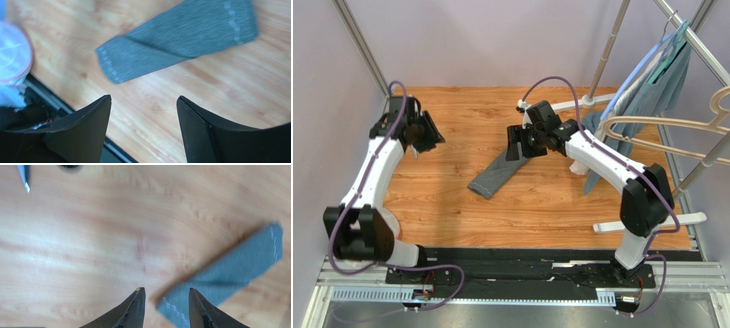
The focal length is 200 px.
jaw tips to the knife at (22, 167) forward along the gripper's pointing direction: 15 cm
the knife at (22, 167) left or right of hand: Left
